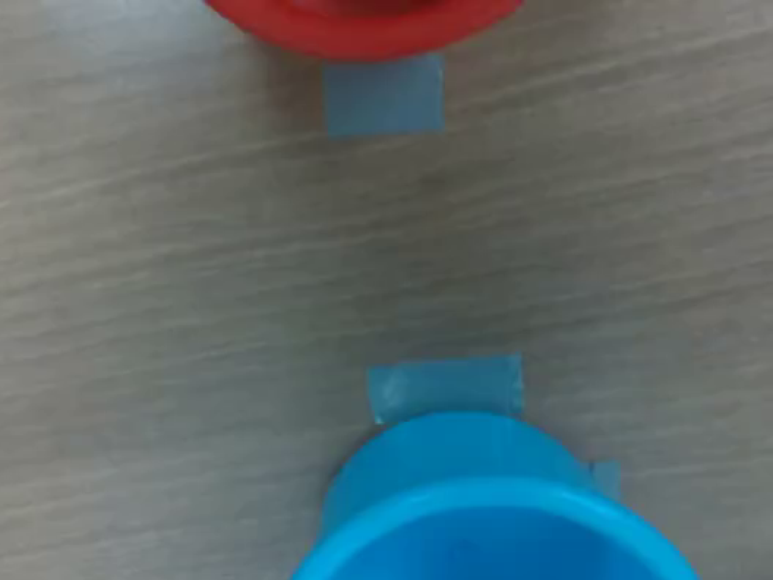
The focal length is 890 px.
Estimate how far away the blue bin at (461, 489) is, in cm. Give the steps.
Real size ≈ 7.7 cm
Opposite edges: (308, 558), (681, 558)
Size in the image = 681 - 308 = 373 px
Depth = focal length × real size / size in the image = 890 × 7.7 / 373 = 18.4 cm
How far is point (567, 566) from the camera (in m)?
0.26
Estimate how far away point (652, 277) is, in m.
0.25
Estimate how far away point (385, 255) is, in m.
0.25
